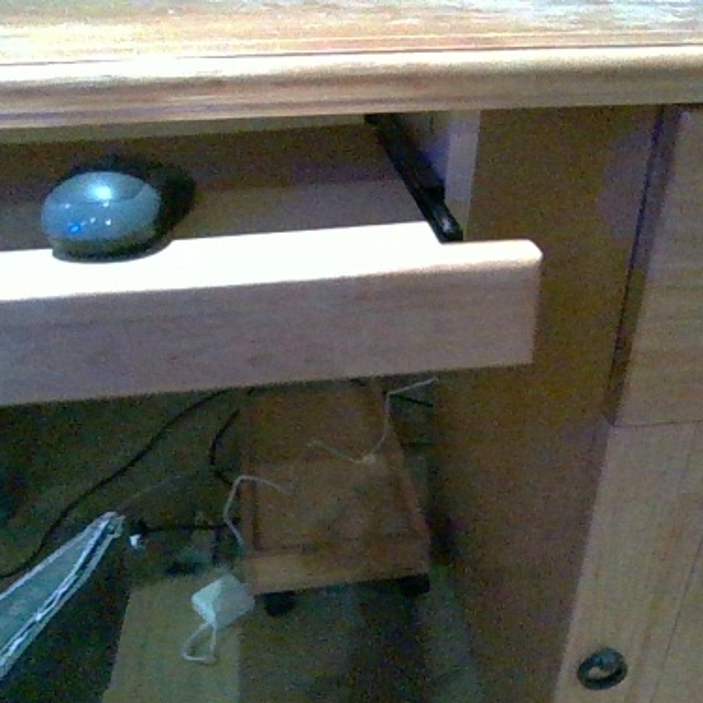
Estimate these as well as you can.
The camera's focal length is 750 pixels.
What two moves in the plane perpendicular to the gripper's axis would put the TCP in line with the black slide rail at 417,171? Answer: 1.6 cm to the right and 2.9 cm down
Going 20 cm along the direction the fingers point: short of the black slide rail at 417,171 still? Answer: yes
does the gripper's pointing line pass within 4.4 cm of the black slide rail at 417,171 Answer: yes
